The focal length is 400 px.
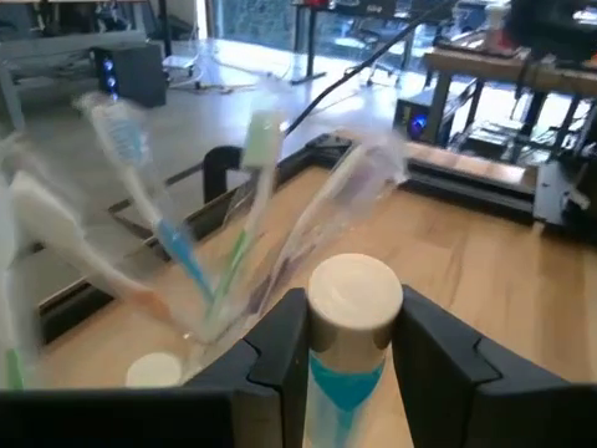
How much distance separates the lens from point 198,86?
154.42 inches

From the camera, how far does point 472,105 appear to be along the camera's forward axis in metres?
2.458

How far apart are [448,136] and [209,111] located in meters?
1.974

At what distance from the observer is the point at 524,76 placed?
140.9 centimetres

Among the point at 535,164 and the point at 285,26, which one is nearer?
the point at 535,164

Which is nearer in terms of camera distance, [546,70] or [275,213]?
[275,213]

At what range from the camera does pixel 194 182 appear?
2352mm

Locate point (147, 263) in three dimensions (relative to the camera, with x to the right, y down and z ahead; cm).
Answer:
(-13.7, 3.6, 37.1)

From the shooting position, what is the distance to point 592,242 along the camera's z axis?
43.2cm

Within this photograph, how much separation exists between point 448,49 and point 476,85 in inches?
37.42

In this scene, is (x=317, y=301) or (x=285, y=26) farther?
(x=285, y=26)

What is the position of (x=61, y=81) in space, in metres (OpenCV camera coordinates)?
(-1.982, -1.192, 3.437)

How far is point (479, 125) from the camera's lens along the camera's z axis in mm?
2540

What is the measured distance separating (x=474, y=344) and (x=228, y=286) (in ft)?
0.591

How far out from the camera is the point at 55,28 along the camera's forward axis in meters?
3.040

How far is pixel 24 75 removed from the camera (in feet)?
10.542

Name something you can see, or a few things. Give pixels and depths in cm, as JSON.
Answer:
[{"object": "white cap", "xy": [355, 296], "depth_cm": 8.9}]

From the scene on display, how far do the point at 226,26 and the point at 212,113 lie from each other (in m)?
2.184
